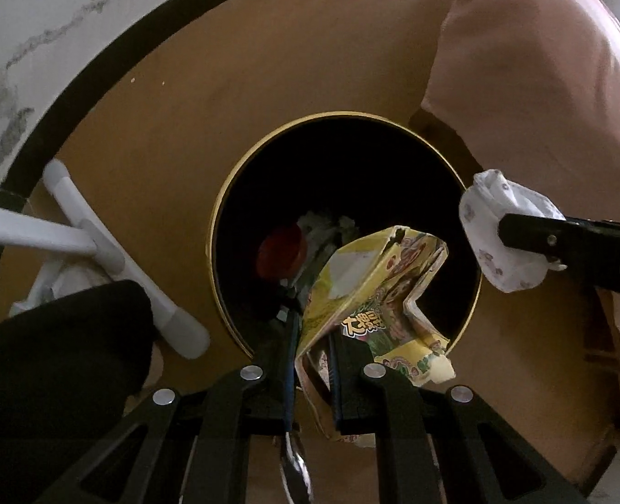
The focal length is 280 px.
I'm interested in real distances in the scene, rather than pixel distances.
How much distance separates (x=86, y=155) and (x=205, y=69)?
0.213m

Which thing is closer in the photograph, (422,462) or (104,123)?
(422,462)

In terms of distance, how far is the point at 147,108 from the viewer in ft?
0.990

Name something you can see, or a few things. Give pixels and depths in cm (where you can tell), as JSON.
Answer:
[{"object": "tan floor", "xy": [215, 65], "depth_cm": 30.9}, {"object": "crumpled yellow carton", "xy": [380, 281]}, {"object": "round bin", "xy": [224, 207]}]

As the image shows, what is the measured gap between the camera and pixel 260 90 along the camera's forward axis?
1.019 ft

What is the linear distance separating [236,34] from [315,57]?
0.423ft

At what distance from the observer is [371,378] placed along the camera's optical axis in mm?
71

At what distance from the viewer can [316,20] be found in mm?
327

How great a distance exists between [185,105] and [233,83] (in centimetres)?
7.0

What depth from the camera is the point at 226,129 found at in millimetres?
305

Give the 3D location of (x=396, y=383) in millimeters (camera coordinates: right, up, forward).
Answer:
(24, -36, 69)

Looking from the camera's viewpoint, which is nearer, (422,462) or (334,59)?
(422,462)

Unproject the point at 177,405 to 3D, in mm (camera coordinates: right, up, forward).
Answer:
(-35, -41, 60)

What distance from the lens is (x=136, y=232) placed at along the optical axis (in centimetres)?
29.3

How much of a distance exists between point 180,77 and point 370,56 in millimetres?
271

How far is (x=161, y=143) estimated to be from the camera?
299 millimetres

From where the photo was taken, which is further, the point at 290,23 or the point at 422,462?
the point at 290,23

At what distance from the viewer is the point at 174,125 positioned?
0.300 metres
